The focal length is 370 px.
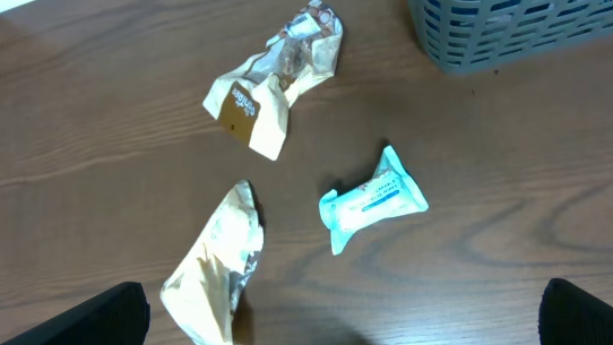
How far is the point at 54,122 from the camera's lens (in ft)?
2.019

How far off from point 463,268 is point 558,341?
36.3 centimetres

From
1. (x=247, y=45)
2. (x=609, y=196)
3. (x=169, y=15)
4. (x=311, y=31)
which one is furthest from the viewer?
(x=169, y=15)

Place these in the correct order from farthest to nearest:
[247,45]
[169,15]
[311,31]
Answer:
[169,15]
[247,45]
[311,31]

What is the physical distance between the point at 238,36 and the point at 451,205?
39.0cm

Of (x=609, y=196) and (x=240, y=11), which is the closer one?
(x=609, y=196)

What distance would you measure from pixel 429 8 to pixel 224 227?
32.7cm

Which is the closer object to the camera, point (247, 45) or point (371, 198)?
point (371, 198)

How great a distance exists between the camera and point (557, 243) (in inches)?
15.53

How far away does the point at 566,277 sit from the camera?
0.386 m

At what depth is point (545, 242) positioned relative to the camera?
0.397 metres

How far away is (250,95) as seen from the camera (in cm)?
48.1

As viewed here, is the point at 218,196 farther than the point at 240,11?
No

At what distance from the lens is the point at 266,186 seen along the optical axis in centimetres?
49.7

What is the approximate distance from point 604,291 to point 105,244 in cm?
63.1

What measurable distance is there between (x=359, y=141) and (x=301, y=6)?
0.228 metres

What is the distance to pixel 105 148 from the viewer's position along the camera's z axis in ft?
1.895

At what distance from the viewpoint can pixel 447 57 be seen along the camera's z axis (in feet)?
1.338

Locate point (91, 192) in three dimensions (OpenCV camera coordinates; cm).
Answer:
(-32.7, 3.1, 56.8)

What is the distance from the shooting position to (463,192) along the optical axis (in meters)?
0.431

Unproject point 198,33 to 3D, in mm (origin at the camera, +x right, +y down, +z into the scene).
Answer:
(-168, -217, 579)

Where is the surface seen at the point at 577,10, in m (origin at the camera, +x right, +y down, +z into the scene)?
(0.253, -0.151, 0.331)

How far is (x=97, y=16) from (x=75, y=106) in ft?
0.541
